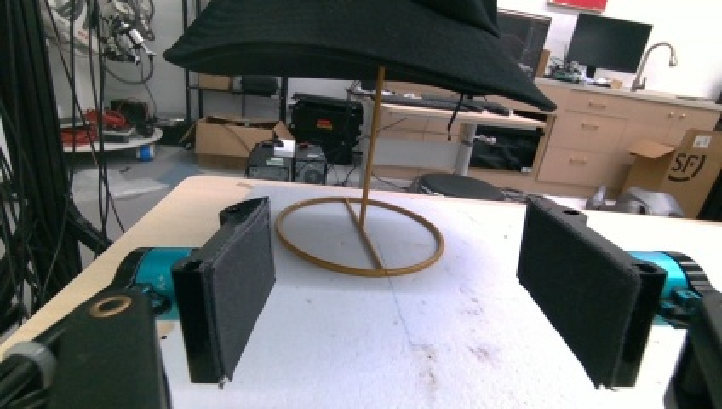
Depth reading at the surface at (538, 150), in millimetres? Reply in plain English.
=> It's roughly 2916 millimetres from the lens.
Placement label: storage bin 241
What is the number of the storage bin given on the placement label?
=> The placement label specifies storage bin 241.
How far away from the viewer does the surface at (624, 225) sit, in millimetres? Reply in plain English.
=> It's 504 millimetres away.
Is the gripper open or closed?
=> The gripper is open.
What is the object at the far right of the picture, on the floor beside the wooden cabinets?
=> It is an open cardboard box with dark lettering on its side.
Estimate the true distance between the surface at (676, 236) and the surface at (298, 91). Answer in millimetres. Reply in plain English.
=> Close to 2950 millimetres.
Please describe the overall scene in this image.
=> A black fabric hat rests on a gold-coloured stand with a ring-shaped base, which is placed on a light-coloured table between two dark gripper pads. Behind the table is a cluttered room resembling a workshop or laboratory, with cardboard boxes, cables, monitors and wooden cabinets. A sink tap is visible on the counter at the upper right.
So how much further back is the stand near (361, 234) than the hat near (358, 43), then, in millimetres? Reply in plain English.
=> Around 186 millimetres deeper.
